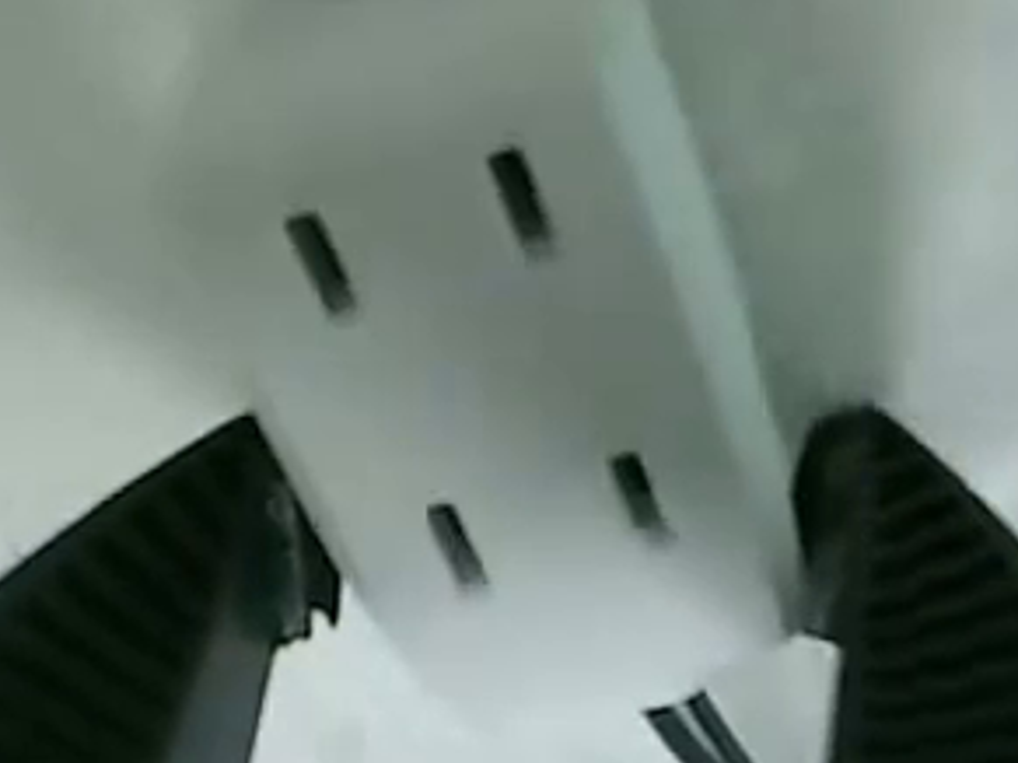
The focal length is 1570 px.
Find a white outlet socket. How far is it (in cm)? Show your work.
Position in the image: (484, 250)
Endpoints: (262, 425), (737, 267)
Span in pixels = sqrt((737 - 262)^2 + (425 - 267)^2) = 501 px
Physical span ≈ 3.4 cm
Distance = focal length * physical span / span in pixels = 1570 * 3.4 / 501 = 10.7 cm
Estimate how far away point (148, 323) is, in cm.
11.8
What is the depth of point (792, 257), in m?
0.11
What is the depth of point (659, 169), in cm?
9.8
